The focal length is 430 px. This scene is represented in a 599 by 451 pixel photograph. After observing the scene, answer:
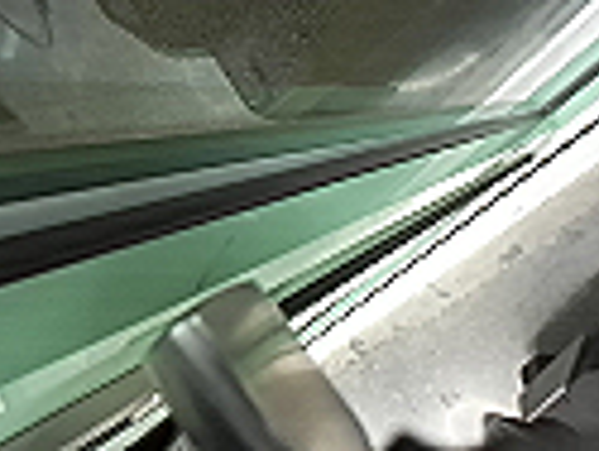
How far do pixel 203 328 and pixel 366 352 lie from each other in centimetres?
125.0

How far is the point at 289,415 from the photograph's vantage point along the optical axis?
97 mm

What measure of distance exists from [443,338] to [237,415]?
3.691 feet

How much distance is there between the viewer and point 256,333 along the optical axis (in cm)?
11.0

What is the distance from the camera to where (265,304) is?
12.3cm

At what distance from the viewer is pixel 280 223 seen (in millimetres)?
155

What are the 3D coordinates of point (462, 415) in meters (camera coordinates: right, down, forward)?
(0.422, 0.493, 1.144)

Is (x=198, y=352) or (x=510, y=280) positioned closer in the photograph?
(x=198, y=352)

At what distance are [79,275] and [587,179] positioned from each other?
0.964m

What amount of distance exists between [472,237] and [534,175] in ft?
0.624

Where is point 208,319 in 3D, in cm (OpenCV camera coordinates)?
(-2.3, 2.3, 10.8)

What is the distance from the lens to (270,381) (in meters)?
0.102

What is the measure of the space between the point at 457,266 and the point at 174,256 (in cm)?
100.7

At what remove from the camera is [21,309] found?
0.306 feet

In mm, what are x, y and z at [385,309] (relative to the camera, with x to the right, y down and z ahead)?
(237, 232, 1209)

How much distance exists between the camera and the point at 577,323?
932mm

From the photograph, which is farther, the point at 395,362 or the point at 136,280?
the point at 395,362

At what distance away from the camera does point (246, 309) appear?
11.6cm

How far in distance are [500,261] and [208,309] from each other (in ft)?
3.282

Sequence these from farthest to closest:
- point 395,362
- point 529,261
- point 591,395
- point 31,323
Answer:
point 395,362 → point 529,261 → point 591,395 → point 31,323

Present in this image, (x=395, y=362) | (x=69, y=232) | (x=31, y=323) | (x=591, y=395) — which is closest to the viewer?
(x=31, y=323)

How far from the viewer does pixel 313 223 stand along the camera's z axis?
161 millimetres

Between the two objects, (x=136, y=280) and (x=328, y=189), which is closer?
(x=136, y=280)
